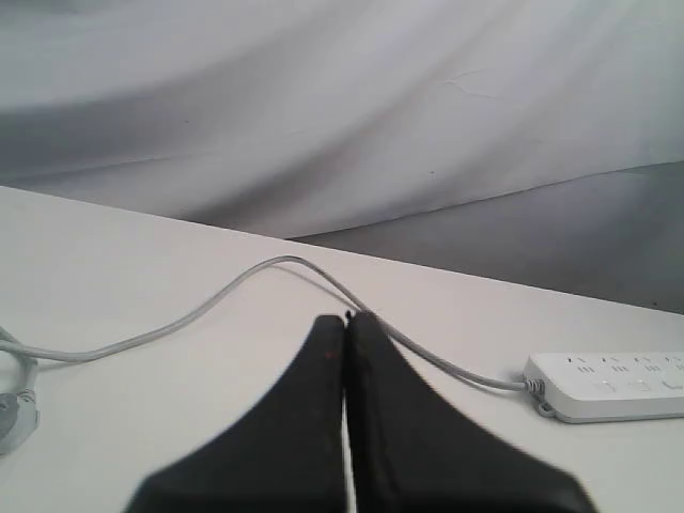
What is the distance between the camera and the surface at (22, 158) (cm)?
The depth of the surface at (22, 158) is 88.3 centimetres.
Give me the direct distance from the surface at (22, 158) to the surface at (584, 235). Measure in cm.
The distance of the surface at (22, 158) from the surface at (584, 235) is about 100.0 centimetres.
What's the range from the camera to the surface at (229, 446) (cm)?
As far as I can tell, the surface at (229, 446) is 6.5 centimetres from the camera.
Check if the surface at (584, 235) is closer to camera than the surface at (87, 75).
No.
